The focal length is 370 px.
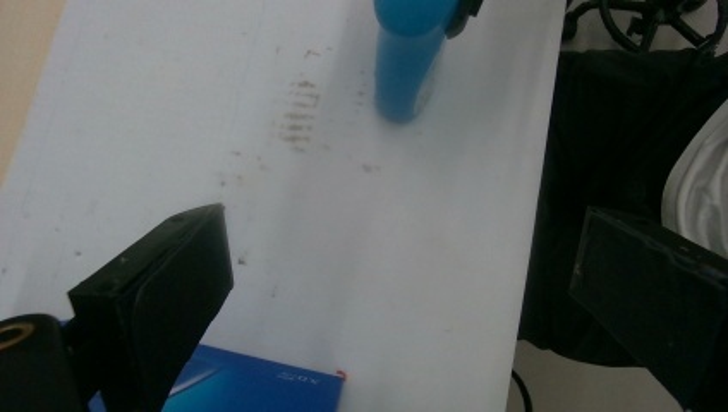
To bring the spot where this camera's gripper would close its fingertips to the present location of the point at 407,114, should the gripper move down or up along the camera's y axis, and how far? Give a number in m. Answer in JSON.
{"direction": "up", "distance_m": 0.092}

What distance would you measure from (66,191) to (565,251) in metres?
0.558

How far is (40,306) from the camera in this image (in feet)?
1.114

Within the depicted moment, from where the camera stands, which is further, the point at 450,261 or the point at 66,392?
the point at 450,261

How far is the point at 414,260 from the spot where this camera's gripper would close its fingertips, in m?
0.235

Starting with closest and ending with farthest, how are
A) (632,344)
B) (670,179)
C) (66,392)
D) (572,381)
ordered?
(66,392) < (632,344) < (670,179) < (572,381)

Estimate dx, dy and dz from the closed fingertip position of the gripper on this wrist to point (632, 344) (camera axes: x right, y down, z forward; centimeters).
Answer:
(4.5, 2.0, -3.9)

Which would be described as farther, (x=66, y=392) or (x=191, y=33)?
(x=191, y=33)

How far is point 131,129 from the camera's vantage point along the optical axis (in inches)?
14.28

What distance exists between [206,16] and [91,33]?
11.9 centimetres

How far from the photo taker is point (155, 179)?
1.165 ft

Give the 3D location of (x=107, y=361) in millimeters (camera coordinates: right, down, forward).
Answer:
(-42, 26, 61)

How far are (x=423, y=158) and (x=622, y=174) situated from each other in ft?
0.915

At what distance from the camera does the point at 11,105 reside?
371 mm

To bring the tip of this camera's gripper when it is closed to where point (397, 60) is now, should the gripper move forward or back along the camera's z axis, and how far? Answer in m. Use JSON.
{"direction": "forward", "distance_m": 0.135}

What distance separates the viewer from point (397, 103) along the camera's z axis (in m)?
0.318

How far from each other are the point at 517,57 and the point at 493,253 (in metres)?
0.196

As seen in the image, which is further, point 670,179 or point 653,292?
point 670,179

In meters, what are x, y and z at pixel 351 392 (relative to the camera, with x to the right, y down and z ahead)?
(-0.012, 0.164, 0.327)

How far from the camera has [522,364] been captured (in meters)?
0.972

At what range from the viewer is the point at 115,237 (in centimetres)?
34.8

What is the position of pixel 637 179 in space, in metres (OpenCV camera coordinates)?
(0.330, -0.033, 0.446)

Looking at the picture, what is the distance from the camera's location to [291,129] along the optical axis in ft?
1.183

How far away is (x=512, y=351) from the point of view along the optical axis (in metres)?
0.332

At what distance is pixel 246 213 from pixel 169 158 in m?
0.094

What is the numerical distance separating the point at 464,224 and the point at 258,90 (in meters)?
0.238

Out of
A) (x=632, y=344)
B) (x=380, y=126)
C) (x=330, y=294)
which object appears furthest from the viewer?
(x=380, y=126)
